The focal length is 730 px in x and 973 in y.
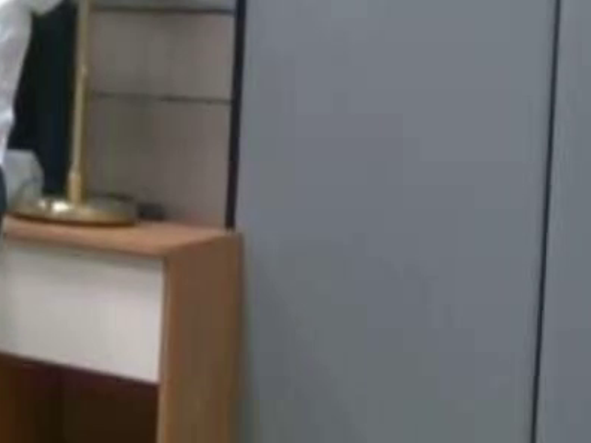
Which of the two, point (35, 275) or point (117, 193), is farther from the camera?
point (117, 193)

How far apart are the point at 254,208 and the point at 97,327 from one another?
1.216 ft

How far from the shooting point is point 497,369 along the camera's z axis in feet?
4.138

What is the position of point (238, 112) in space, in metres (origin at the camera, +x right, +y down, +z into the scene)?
(-0.110, -0.156, 1.376)

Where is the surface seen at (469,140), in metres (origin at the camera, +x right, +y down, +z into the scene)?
(0.293, -0.104, 1.247)

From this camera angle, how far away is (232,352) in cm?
136.9

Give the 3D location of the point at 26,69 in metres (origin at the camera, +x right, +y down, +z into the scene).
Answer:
(-0.534, -0.227, 1.409)

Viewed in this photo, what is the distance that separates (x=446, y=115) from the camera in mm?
1255

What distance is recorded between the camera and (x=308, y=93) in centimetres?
133.1

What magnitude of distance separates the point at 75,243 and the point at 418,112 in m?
0.598

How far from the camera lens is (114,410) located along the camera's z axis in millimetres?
1423

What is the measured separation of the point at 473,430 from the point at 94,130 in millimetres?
841

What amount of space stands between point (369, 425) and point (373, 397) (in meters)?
0.040

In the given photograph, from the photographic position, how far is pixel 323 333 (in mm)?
1354

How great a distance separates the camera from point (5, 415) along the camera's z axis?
130.6 cm

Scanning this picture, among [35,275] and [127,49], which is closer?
[35,275]

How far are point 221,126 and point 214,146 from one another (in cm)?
3.4

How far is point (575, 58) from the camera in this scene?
118.6 centimetres

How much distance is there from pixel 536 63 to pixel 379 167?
11.44 inches

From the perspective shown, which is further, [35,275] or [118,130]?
[118,130]

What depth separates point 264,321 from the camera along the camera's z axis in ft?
4.553
